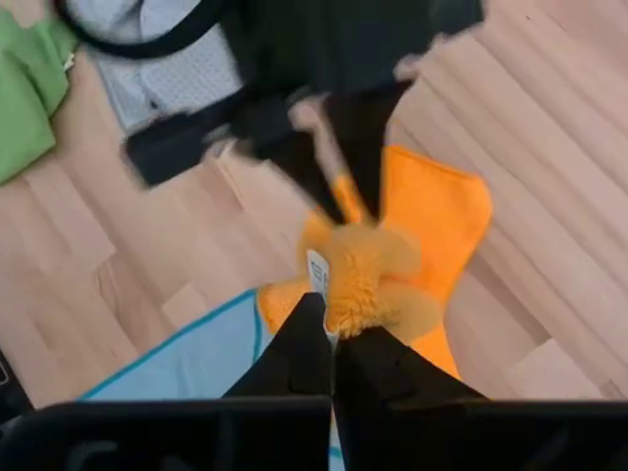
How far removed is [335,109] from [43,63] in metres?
0.40

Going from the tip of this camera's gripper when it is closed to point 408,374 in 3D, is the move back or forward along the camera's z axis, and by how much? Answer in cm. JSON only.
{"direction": "back", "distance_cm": 4.4}

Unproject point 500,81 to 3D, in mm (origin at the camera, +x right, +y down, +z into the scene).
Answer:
(160, -132, 371)

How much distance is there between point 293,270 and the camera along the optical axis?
1.310ft

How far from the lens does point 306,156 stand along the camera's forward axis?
0.20 metres

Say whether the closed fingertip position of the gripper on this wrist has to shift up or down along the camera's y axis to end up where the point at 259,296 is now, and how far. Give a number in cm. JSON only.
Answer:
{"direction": "down", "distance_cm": 3.8}

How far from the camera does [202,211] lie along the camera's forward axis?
0.42m

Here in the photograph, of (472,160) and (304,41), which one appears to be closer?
(304,41)

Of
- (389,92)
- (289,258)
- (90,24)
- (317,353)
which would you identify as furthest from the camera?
(90,24)

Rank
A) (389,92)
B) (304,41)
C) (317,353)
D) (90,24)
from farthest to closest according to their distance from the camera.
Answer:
1. (90,24)
2. (389,92)
3. (304,41)
4. (317,353)

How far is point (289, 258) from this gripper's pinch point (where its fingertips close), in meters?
0.29

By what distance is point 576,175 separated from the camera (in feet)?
1.17

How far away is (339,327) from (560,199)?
340 millimetres

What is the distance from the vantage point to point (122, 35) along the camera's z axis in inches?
16.50

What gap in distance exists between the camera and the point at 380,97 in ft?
0.64

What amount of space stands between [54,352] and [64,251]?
0.11 metres

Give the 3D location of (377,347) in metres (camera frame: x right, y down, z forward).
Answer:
(0.011, 0.020, 0.076)

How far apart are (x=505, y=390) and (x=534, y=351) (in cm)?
4.0

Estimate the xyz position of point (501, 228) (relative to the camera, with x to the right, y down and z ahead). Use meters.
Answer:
(0.159, -0.006, 0.365)

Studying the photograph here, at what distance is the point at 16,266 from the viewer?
1.524 feet

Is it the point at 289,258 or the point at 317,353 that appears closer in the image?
the point at 317,353

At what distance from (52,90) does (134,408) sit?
20.63 inches

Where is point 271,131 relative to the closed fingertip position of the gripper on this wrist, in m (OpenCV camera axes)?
(-0.023, -0.065, 0.074)

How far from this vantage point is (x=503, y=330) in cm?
36.0

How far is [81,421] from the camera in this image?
0.03 meters

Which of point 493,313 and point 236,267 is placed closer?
point 493,313

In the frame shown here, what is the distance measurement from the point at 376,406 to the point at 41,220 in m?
0.51
